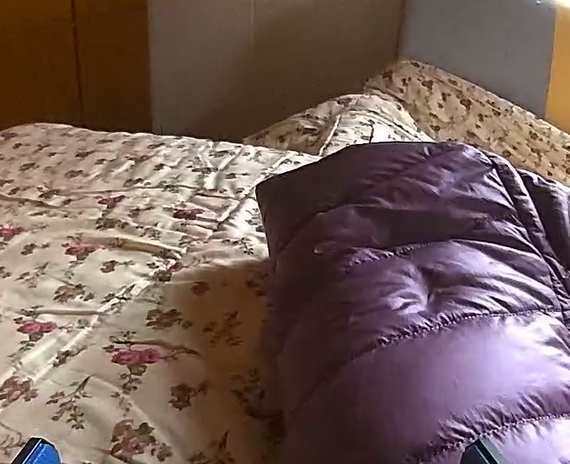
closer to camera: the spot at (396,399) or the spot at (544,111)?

The spot at (396,399).

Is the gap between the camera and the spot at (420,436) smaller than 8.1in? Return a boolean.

True

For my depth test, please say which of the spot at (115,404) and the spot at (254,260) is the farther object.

The spot at (254,260).

